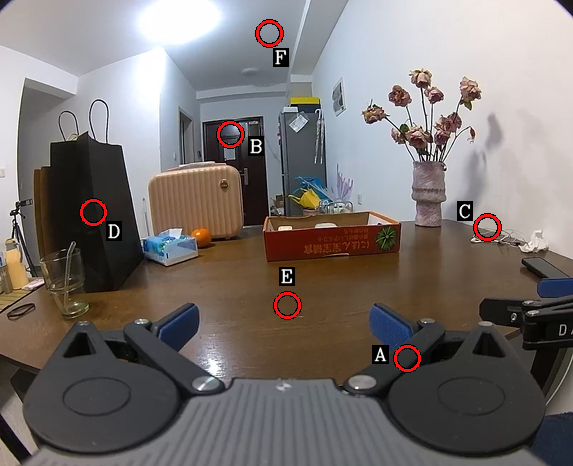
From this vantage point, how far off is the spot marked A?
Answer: Estimated at 6.6 centimeters.
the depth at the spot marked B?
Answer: The camera is 483.8 centimeters from the spot marked B.
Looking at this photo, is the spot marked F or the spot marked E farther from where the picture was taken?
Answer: The spot marked F is the more distant one.
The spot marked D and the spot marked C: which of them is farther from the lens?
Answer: My answer is the spot marked C.
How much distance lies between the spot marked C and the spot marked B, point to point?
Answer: The distance is about 485.6 centimeters.
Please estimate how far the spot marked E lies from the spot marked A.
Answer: About 34.1 centimeters, straight-line.
